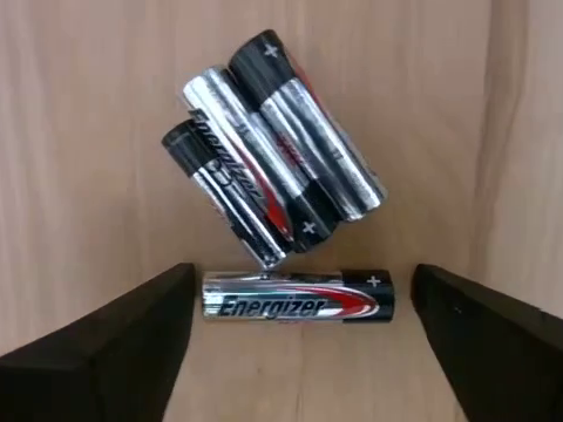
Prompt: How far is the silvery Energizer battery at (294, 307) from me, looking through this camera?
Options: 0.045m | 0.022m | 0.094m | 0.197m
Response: 0.094m

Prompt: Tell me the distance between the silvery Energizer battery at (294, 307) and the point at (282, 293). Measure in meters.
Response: 0.005m

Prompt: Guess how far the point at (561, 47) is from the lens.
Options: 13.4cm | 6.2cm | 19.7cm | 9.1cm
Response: 9.1cm

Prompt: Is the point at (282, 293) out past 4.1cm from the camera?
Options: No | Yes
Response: Yes

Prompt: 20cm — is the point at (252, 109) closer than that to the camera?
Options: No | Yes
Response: Yes

